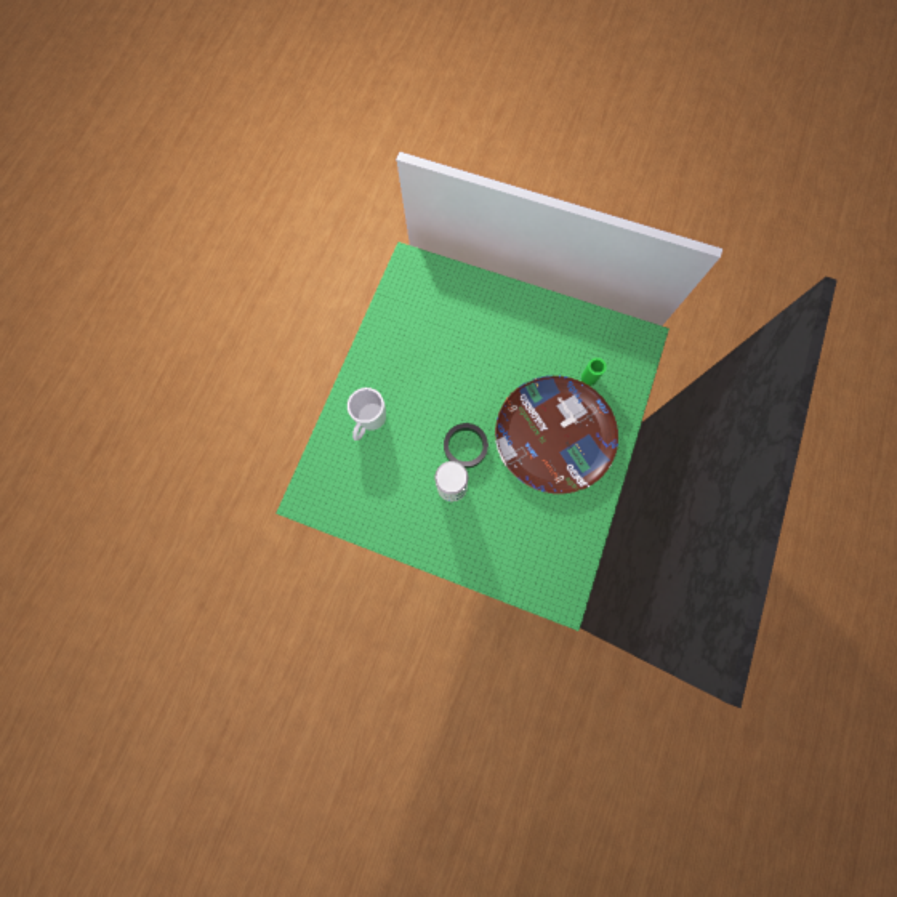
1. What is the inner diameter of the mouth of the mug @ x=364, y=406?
7.0 cm.
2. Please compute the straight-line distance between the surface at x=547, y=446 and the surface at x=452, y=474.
25.5 cm.
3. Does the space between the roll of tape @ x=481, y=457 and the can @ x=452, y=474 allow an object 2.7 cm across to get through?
No.
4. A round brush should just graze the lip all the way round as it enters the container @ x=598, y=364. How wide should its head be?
3.0 cm.
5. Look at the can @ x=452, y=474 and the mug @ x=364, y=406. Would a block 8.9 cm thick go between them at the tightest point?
Yes.
